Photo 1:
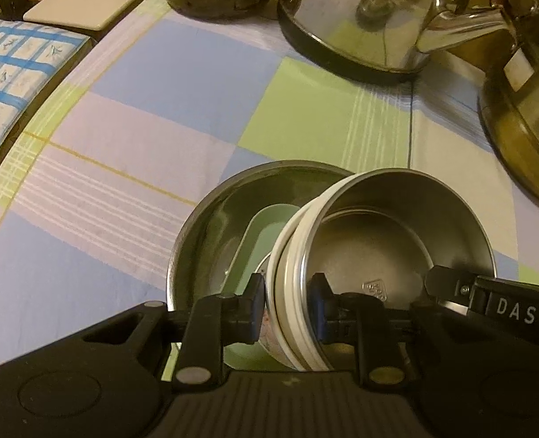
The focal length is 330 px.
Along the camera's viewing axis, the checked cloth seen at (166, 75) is 0.322 m out.
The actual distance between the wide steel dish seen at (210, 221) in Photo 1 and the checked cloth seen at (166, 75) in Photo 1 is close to 0.190 m.
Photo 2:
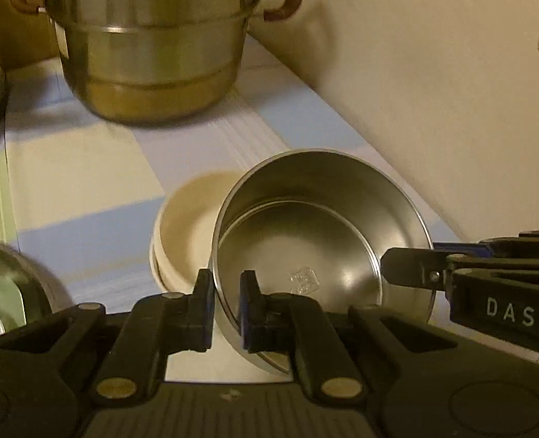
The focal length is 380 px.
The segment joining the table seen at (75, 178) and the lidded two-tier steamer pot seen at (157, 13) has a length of 0.207 m.
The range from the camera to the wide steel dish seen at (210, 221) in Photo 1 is 0.239 m.
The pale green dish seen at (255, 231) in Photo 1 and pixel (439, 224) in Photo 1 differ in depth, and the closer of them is pixel (439, 224) in Photo 1.
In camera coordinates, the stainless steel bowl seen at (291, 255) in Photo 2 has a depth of 0.214 m.
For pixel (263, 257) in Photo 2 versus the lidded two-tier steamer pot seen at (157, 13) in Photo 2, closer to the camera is pixel (263, 257) in Photo 2.
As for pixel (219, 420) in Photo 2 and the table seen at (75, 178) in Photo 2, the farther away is the table seen at (75, 178) in Photo 2.
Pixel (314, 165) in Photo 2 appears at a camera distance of 0.198 m.
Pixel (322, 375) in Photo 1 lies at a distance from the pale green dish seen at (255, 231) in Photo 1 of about 0.201 m.
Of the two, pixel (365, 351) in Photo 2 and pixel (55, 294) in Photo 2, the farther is pixel (55, 294) in Photo 2.
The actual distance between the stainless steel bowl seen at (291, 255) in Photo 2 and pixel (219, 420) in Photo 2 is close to 0.160 m.
